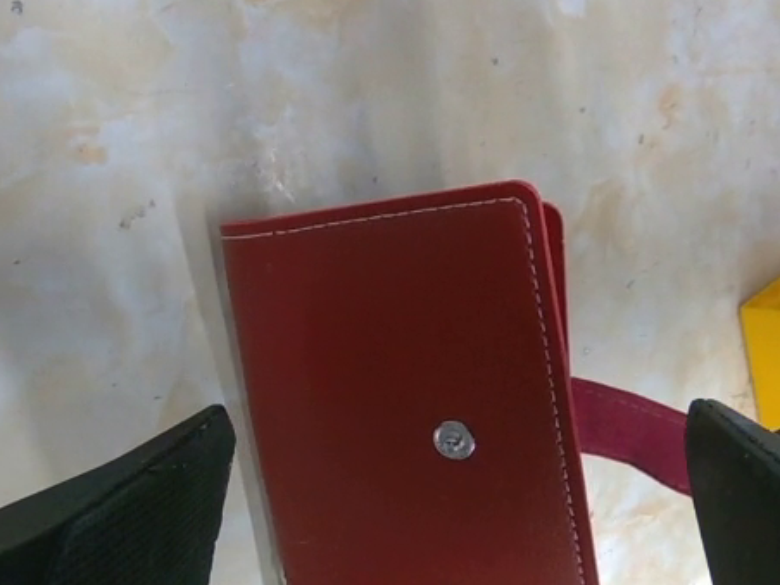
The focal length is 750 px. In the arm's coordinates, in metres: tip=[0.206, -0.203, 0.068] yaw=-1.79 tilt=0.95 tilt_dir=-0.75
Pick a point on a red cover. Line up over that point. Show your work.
Red cover: pixel (399, 295)
Spot straight below the gripper: (440, 412)
Offset right in the picture ≈ -0.008 m
Offset up in the picture ≈ 0.025 m
Picture right, in the arm's axes = (cos(yaw), sin(yaw)) = (cos(-1.79), sin(-1.79)) = (-0.217, -0.976)
Picture up, in the arm's axes = (-sin(yaw), cos(yaw)) = (0.976, -0.217)
Move = offset right × picture right + offset up × picture up = -0.008 × (-0.217, -0.976) + 0.025 × (0.976, -0.217) = (0.026, 0.002) m
Goal = tip + move = (0.206, -0.203) + (0.026, 0.002) = (0.232, -0.201) m
Distance to move = √(0.026² + 0.002²) = 0.026 m
Lined up before moving (within 0.02 m)? 0.026 ≥ 0.02, so no
